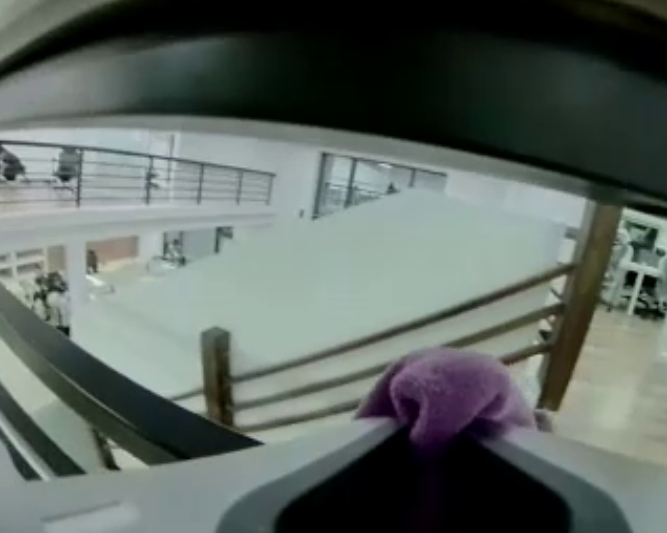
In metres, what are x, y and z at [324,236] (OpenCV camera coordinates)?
(-0.052, -0.160, 1.687)

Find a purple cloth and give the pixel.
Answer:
(433, 418)

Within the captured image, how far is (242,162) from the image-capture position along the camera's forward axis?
7186 mm

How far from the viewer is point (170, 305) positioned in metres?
2.251

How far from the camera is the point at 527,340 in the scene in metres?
1.303

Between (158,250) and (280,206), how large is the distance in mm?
4347

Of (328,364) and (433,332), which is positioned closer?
(433,332)

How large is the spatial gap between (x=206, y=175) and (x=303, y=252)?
216.26 inches

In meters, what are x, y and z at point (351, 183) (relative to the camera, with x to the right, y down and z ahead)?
(0.390, -2.048, 7.723)

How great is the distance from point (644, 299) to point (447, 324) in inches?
157.65

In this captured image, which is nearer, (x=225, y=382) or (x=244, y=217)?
(x=225, y=382)

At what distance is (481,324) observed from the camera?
1375 mm

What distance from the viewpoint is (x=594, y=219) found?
40.04 inches

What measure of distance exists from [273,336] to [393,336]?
74.3 centimetres

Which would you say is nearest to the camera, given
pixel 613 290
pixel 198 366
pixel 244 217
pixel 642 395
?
pixel 642 395

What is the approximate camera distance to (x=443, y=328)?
1455mm

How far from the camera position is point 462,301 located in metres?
1.410

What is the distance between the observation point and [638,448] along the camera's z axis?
0.878m
